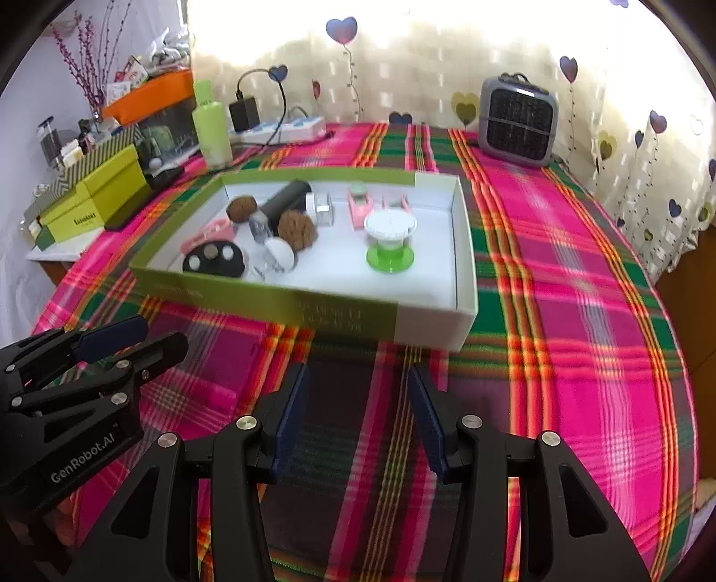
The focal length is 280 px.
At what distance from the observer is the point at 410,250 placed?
18.9 cm

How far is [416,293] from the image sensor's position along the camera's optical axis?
0.17 meters

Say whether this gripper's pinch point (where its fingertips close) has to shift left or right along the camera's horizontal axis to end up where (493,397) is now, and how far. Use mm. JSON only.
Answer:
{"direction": "right", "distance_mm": 71}

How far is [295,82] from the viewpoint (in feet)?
1.47

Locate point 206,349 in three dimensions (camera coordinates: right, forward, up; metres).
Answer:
(-0.094, 0.154, -0.031)

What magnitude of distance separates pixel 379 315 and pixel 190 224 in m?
0.21

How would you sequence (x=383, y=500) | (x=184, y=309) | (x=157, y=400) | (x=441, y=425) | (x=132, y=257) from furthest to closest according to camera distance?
1. (x=132, y=257)
2. (x=184, y=309)
3. (x=157, y=400)
4. (x=383, y=500)
5. (x=441, y=425)

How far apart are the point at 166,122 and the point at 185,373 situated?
60.7 centimetres

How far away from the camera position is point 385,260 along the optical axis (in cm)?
18.4

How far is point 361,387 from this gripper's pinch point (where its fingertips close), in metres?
0.01

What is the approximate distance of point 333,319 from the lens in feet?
0.47

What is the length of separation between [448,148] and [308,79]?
34.5 centimetres

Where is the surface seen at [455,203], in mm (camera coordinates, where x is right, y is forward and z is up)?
(83, 209, 80)

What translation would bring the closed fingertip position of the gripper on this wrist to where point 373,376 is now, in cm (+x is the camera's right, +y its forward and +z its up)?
(0.8, 1.0, -0.3)

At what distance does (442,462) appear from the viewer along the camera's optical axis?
0.220 ft

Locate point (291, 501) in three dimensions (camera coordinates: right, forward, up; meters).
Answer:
(-0.030, 0.099, -0.092)

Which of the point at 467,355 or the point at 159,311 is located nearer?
the point at 467,355

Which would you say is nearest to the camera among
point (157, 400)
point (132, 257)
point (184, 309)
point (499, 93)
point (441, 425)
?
point (441, 425)

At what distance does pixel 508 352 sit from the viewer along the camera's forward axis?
141 mm

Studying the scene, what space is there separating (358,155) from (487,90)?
0.22m

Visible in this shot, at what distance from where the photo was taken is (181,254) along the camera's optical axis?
217 millimetres

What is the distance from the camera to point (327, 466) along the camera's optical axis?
0.11m

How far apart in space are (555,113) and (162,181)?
60.3 centimetres

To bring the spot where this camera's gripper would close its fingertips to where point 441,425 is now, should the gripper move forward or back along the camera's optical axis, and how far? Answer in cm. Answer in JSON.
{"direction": "back", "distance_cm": 5.4}

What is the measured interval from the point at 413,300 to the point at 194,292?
143 millimetres

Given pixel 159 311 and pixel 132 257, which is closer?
pixel 159 311

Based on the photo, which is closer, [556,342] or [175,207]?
[556,342]
